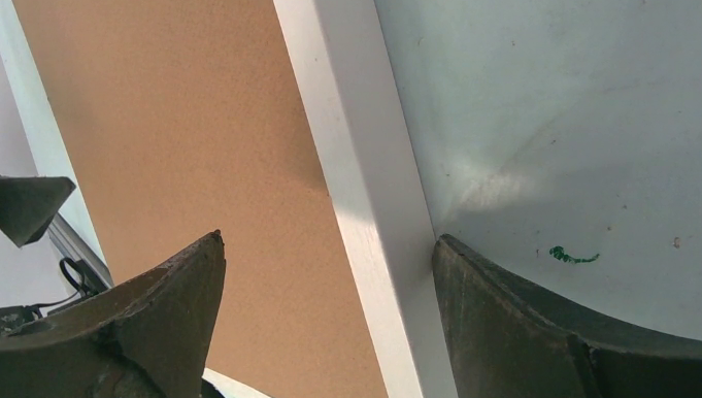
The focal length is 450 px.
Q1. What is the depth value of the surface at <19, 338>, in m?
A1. 0.063 m

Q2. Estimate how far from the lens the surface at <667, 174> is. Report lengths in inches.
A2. 4.0 in

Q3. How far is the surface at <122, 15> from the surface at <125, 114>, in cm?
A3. 5.9 cm

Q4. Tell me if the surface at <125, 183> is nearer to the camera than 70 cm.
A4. yes

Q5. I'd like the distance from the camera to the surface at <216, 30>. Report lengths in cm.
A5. 17.8 cm

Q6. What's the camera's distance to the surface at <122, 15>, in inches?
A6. 9.1 in

